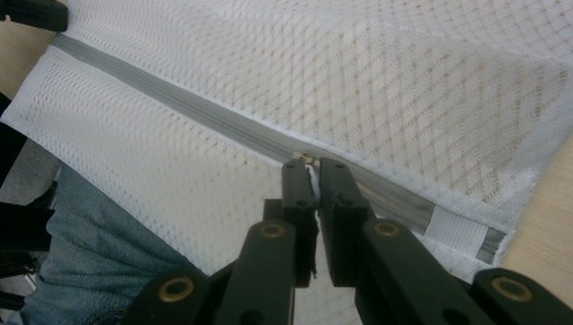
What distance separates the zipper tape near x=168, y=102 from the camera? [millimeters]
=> ~220 millimeters
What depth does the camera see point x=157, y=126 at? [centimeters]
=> ~21.5 centimeters
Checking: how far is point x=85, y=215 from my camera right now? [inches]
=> ~11.4 inches
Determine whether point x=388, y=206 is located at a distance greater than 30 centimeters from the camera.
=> No
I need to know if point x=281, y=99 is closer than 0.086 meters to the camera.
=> No
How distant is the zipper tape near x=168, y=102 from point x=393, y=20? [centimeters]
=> ~16.3 centimeters
